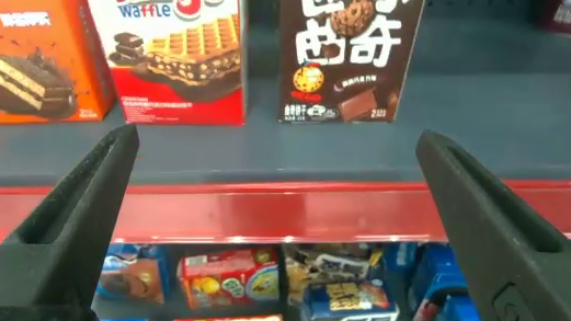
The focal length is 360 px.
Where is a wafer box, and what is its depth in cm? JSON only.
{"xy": [164, 0], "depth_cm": 21.2}
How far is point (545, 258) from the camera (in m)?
0.075
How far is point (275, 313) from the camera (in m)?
0.533
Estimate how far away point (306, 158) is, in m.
0.242
